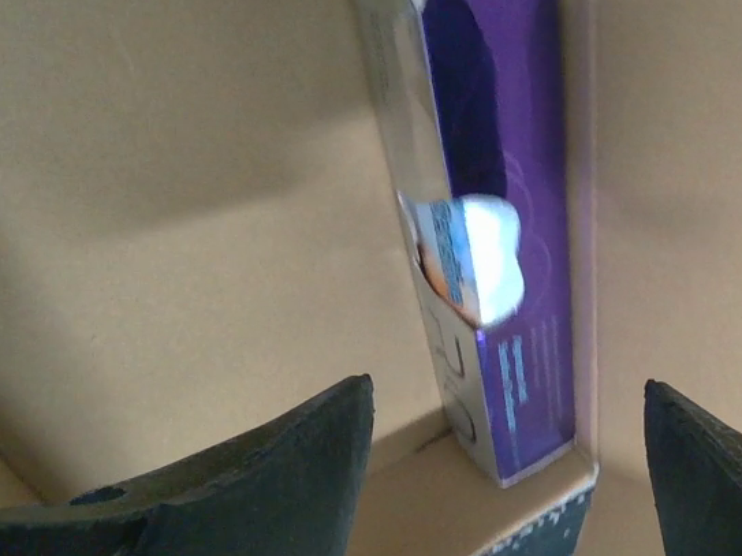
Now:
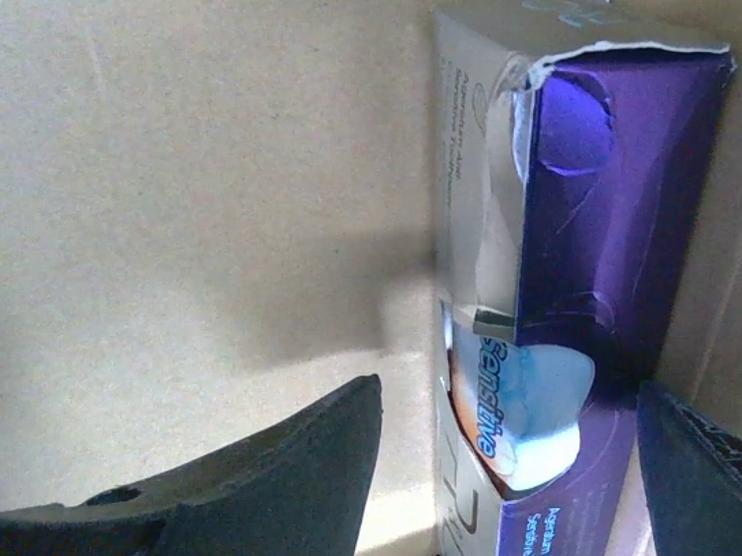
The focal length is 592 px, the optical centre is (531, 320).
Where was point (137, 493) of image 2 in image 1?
on the gripper
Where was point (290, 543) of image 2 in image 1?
on the gripper
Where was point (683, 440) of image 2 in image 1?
on the gripper
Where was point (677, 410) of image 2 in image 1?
on the gripper
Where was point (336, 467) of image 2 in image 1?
on the gripper
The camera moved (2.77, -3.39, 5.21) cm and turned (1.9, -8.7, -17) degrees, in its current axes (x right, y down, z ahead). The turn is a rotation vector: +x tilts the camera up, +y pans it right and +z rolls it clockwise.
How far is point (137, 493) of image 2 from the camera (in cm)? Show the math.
Same point in image 1: it moves with the camera, so can't triangulate
Depth by eye ≈ 7.7 cm
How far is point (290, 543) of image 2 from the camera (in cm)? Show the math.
Same point in image 1: it moves with the camera, so can't triangulate
Depth by eye ≈ 9.3 cm
